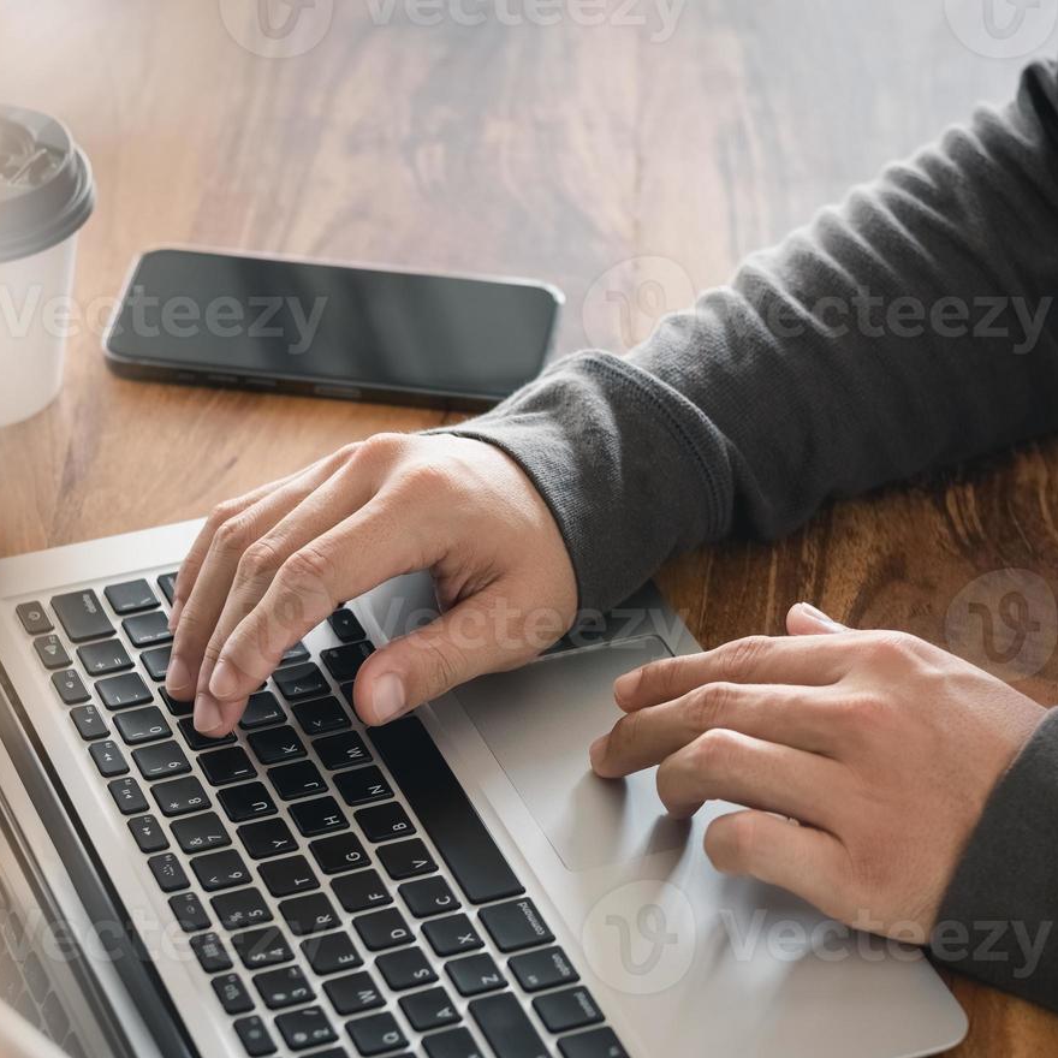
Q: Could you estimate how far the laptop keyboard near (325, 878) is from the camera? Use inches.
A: I'd say 27.9 in.
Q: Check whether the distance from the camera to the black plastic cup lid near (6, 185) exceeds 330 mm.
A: Yes.
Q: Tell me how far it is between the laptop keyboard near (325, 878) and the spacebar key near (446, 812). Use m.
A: About 0.049 m, straight-line.
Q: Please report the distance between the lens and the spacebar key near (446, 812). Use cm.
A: Depth: 73.5 cm.
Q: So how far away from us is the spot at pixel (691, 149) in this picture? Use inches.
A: That's 41.3 in.
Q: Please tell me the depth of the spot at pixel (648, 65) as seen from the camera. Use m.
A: Approximately 1.096 m.
